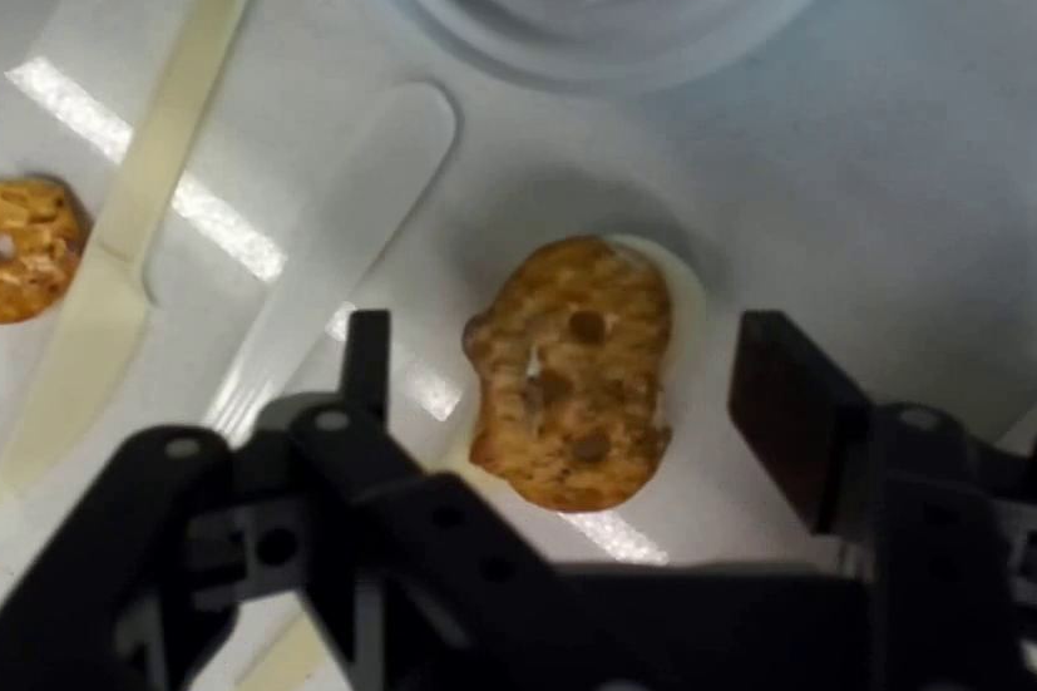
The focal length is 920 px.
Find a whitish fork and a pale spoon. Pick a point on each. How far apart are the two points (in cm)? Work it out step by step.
Whitish fork: pixel (331, 260), depth ≈ 18.9 cm
Pale spoon: pixel (686, 296), depth ≈ 17.8 cm
Difference in the image plane ≈ 7.0 cm
Depth difference = 18.9 − 17.8 = 1.1 cm
Straight-line distance = √(difference in the image plane² + depth difference²) = √(7.0² + 1.1²) = 7.1 cm
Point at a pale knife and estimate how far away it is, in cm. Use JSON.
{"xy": [149, 184], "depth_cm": 18.7}
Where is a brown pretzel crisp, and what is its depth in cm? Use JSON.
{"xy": [586, 378], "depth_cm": 18.1}
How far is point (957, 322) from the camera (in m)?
0.18
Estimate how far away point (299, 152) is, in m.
0.18
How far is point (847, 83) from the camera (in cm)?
17.3
